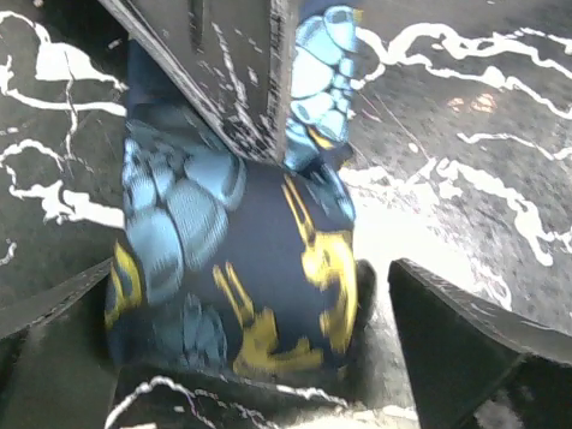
more remote of the point at x=493, y=405 and the point at x=559, y=176	the point at x=559, y=176
more remote of the point at x=319, y=279 and the point at x=472, y=54	the point at x=472, y=54
more remote of the point at x=432, y=135 and the point at x=227, y=154	the point at x=432, y=135
the point at x=391, y=94 → the point at x=319, y=279 length	8.3 cm
camera-to-point at x=391, y=94 distance	17.2 cm
